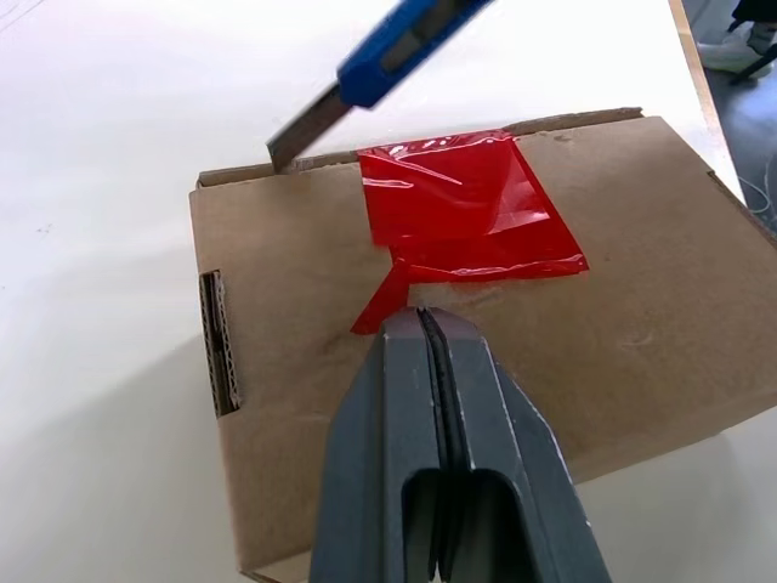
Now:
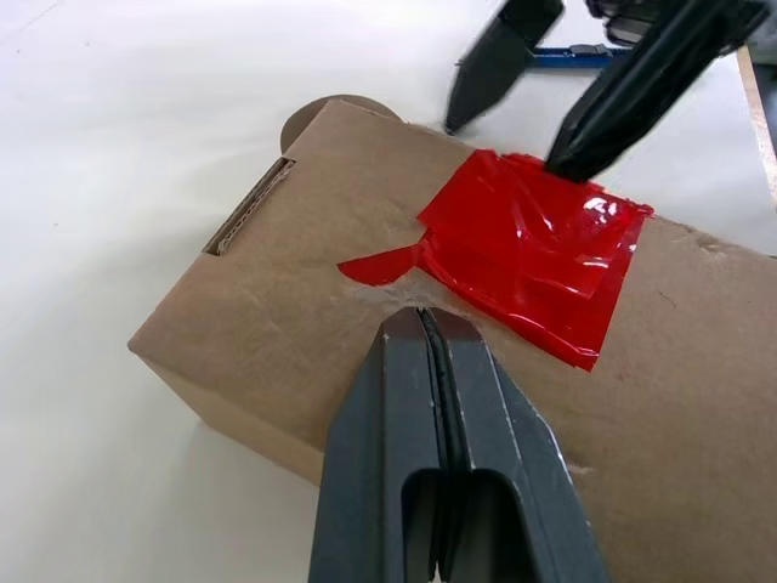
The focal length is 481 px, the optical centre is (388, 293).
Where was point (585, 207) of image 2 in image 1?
moved
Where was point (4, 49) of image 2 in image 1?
out of view
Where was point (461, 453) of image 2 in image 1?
on the gripper
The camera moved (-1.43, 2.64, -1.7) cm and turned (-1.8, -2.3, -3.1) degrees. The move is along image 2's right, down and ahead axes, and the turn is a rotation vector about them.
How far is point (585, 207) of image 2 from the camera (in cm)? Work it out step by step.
Same point in image 1: it moved, so can't triangulate
Depth ≈ 13.1 cm
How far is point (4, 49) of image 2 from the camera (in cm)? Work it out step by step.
Same point in image 1: out of view, so can't triangulate
Depth ≈ 29.7 cm
